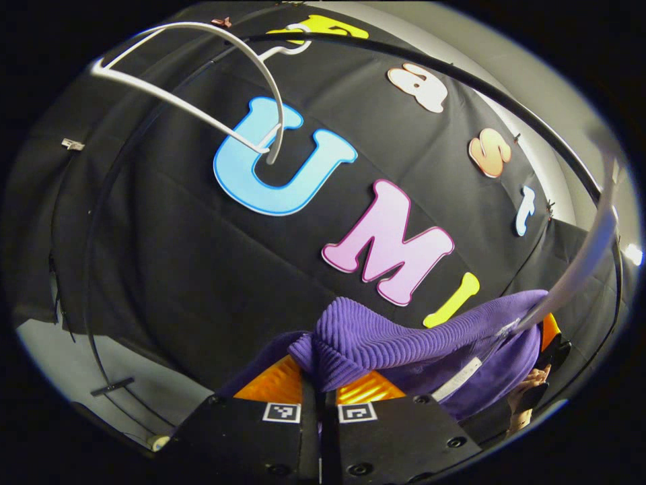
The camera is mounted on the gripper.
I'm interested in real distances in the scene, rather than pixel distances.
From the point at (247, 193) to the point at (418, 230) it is 19.1 inches.
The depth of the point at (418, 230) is 23.1 inches.
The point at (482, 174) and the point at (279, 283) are 31.1 inches apart.
